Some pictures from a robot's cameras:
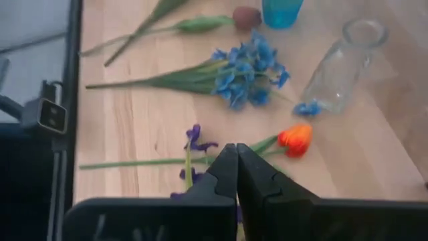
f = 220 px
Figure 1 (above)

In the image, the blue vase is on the right.
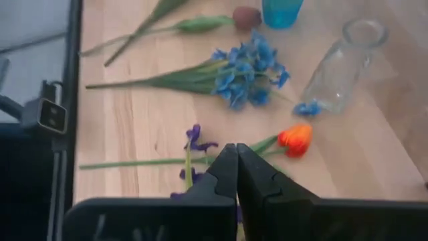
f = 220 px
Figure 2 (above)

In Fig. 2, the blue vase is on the right.
